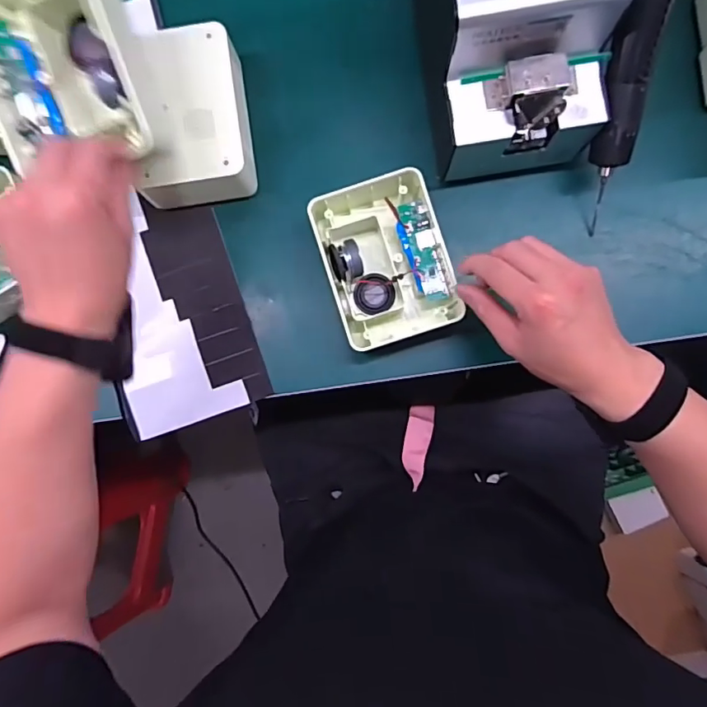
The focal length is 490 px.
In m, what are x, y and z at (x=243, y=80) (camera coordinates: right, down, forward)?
(-0.107, -0.266, 0.480)

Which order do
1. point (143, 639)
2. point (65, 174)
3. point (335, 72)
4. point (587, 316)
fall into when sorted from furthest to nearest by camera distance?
point (143, 639) → point (335, 72) → point (587, 316) → point (65, 174)

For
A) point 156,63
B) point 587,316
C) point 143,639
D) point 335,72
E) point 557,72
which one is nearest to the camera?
point 587,316

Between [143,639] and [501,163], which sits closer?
[501,163]

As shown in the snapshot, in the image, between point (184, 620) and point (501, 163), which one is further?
point (184, 620)

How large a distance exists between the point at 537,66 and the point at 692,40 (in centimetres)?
21.0

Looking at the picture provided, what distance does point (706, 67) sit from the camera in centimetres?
45.5

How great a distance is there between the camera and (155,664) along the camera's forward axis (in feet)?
3.572

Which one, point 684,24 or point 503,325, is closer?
point 503,325

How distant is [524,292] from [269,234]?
26.5 centimetres

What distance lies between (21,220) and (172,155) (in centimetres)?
16.4

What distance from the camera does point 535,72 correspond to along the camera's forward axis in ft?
1.229

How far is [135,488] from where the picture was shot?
1132 millimetres

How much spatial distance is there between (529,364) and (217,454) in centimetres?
96.8

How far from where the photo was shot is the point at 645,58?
1.255 ft

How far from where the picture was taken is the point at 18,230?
302 mm

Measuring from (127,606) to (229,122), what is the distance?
3.229ft

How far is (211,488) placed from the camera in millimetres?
1198

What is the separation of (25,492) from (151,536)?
31.21 inches

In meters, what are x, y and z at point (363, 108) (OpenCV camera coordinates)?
(0.011, -0.255, 0.513)

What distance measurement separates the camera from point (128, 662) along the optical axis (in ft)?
3.502

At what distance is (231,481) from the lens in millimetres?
1166

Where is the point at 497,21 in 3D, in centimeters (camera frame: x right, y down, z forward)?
(10.0, -23.1, 34.3)
